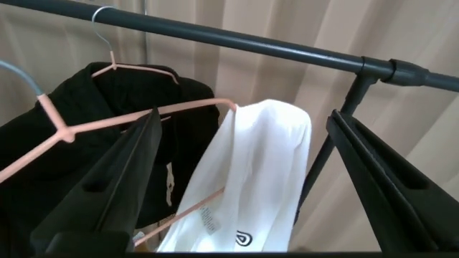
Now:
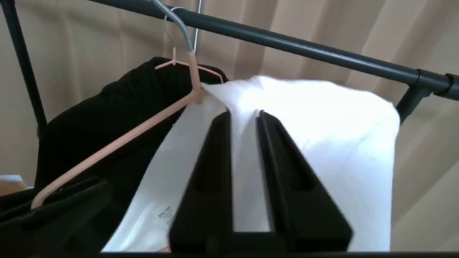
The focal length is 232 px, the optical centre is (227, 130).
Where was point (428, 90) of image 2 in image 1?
[374, 77]
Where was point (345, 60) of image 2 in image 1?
[288, 52]
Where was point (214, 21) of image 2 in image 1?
[145, 20]
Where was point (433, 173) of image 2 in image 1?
[398, 151]
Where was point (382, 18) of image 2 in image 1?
[335, 0]
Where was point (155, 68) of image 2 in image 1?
[93, 75]
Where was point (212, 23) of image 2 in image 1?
[143, 23]
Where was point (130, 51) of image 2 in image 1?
[80, 53]
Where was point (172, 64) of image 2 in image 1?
[112, 68]
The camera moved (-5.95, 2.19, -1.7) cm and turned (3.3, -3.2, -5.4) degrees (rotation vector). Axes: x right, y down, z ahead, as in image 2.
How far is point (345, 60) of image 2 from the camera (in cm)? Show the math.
Same point in image 1: (288, 52)
Lens distortion: small
With the camera's turn undone = (288, 52) rotated by (-3.3, 3.2, 5.4) degrees = (307, 72)
Disparity in x = 307 − 345 = -38 px
Pixels from centre = 307 − 227 = 80 px
Depth = (focal length × move right − pixels from centre × move ahead) / disparity = (232 × (-5.95) − 80 × (-1.7)) / (-38) = (-1380.4 − (-136)) / (-38) = -1244.4 / (-38) = 32.7 cm
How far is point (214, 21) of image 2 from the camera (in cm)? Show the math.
Same point in image 1: (145, 20)
Lens distortion: small
With the camera's turn undone = (145, 20) rotated by (-3.3, 3.2, 5.4) degrees = (171, 31)
Disparity in x = 171 − 214 = -43 px
Pixels from centre = 171 − 227 = -56 px
Depth = (focal length × move right − pixels from centre × move ahead) / disparity = (232 × (-5.95) − (-56) × (-1.7)) / (-43) = (-1380.4 − 95.2) / (-43) = -1475.6 / (-43) = 34.3 cm
